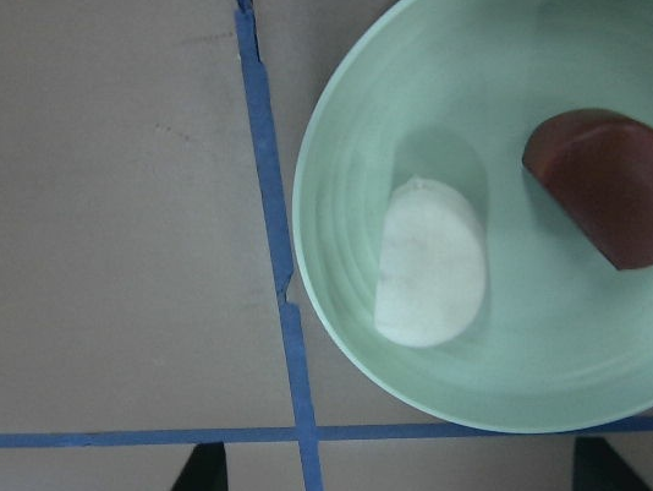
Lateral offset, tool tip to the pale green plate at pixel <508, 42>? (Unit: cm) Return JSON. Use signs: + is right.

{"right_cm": 4.5}

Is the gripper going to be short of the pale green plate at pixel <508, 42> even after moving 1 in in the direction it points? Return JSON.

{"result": true}

